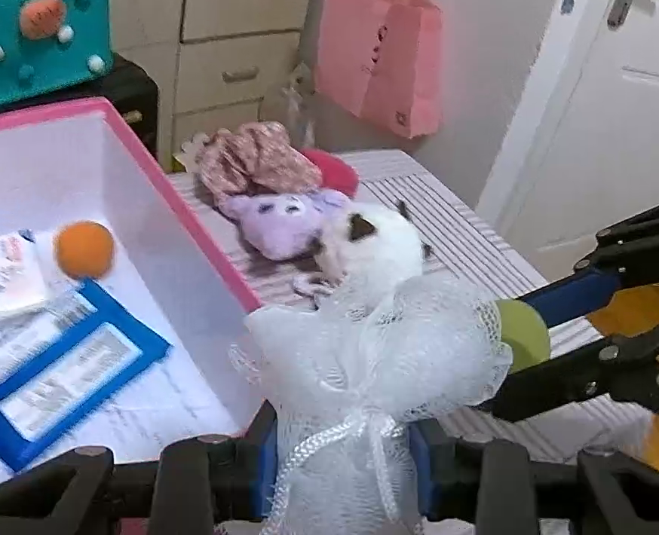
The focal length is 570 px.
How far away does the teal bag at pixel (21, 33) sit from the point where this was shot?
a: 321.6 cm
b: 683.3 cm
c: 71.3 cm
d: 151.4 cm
c
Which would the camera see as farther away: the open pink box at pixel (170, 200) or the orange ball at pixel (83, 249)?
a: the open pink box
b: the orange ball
b
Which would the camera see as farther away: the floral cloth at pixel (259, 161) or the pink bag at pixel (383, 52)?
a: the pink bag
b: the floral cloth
a
